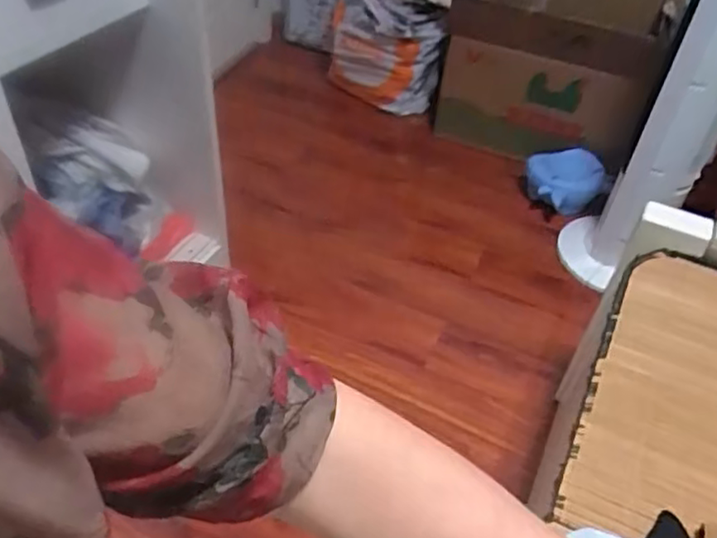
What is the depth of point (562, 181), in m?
1.571
